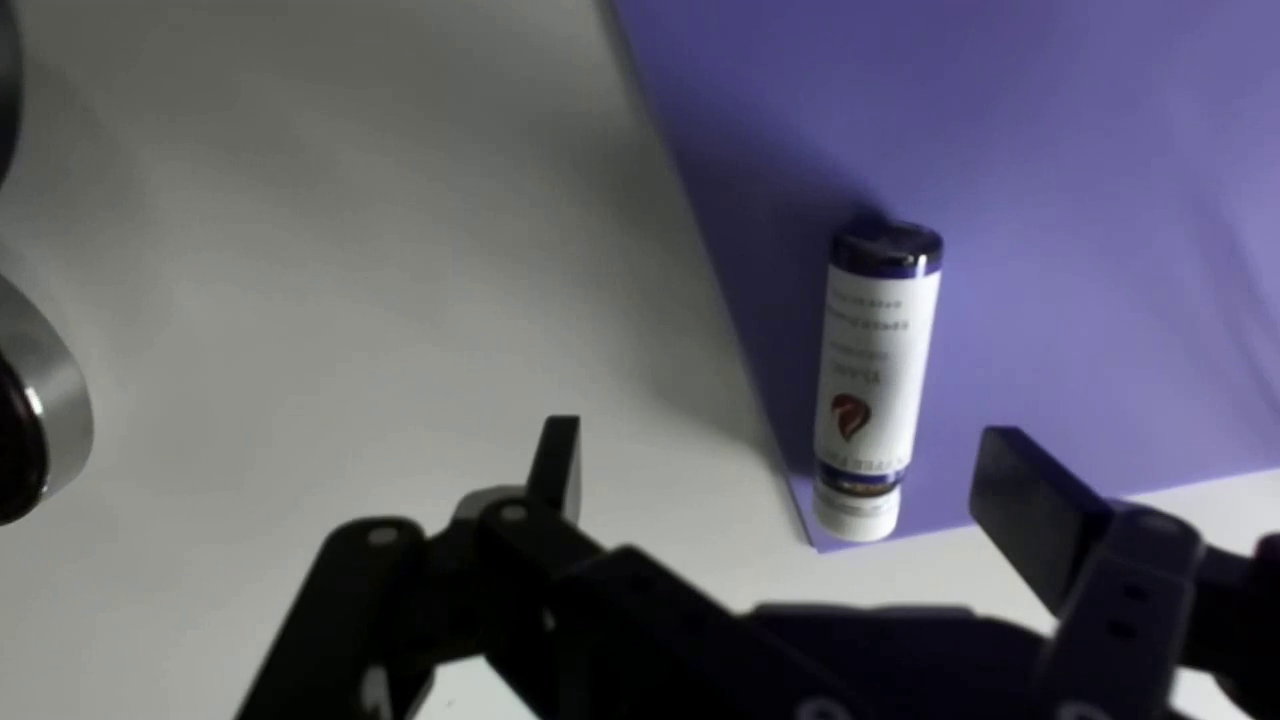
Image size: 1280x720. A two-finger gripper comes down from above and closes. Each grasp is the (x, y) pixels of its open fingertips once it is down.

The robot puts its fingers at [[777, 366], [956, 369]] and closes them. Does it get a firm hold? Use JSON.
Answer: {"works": true}

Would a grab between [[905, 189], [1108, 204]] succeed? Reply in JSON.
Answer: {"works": false, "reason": "slips"}

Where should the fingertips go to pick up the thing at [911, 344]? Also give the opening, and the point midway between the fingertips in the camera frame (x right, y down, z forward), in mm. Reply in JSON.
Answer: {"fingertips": [[773, 374], [955, 384]], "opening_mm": 44, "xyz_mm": [55, 4, 185]}

